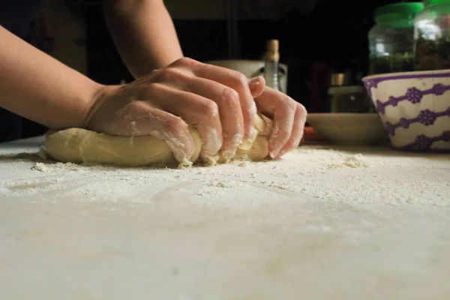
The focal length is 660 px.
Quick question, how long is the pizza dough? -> Maybe 21.3 cm.
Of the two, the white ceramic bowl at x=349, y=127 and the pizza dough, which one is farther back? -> The white ceramic bowl is further away.
